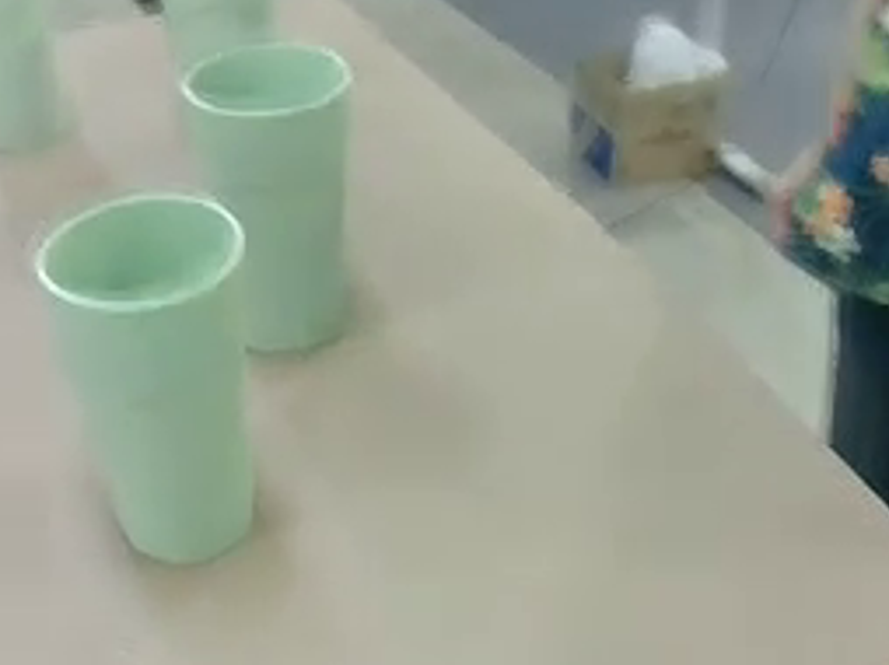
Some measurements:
Which is closest to the camera between the green cup at (183, 404) and the mint cup at (278, 176)?
The green cup.

Looking at the picture, what's the actual width of the green cup at (183, 404)? [meters]
0.075 meters.

What would the green cup at (183, 404) measure tip to tip? [meters]
0.171 meters.

